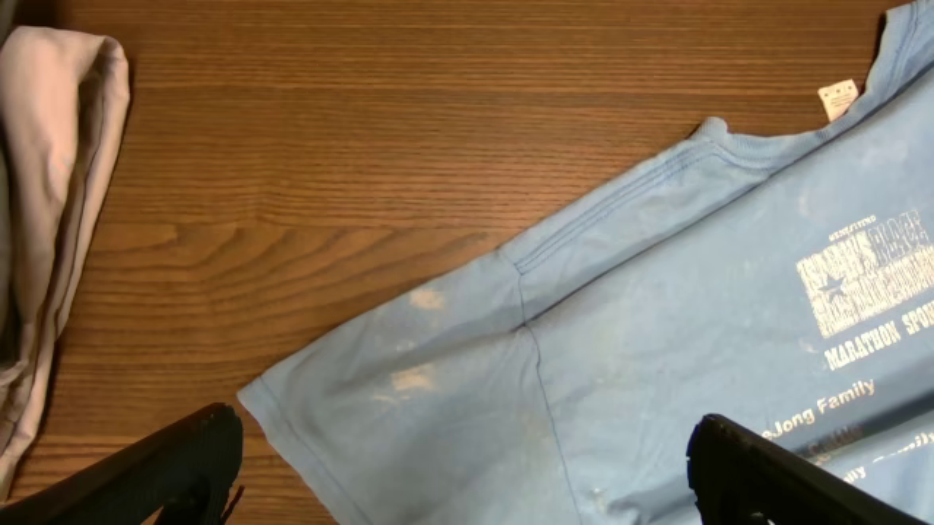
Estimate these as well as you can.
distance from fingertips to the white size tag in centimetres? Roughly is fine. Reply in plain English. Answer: About 36 centimeters.
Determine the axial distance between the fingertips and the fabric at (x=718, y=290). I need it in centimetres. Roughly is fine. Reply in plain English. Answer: 18 centimeters along the approach axis.
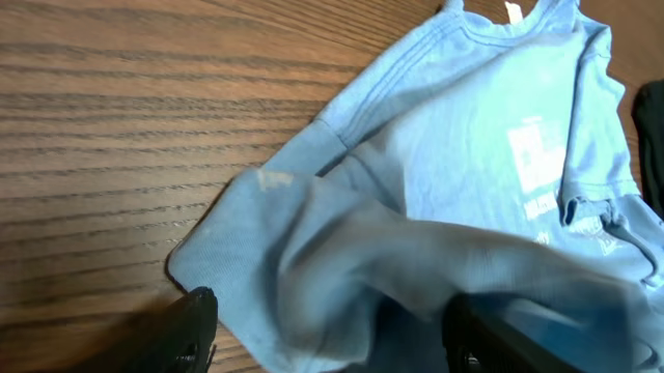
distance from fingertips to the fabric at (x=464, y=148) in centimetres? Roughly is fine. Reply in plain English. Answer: About 17 centimeters.
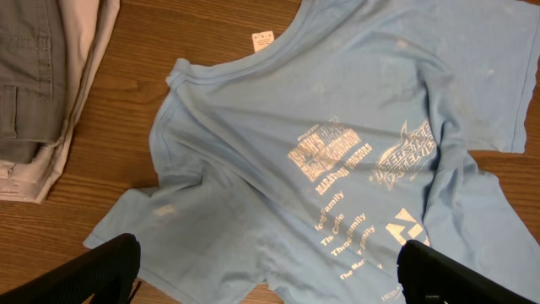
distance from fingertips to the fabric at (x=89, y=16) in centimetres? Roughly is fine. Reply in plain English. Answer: About 32 centimeters.
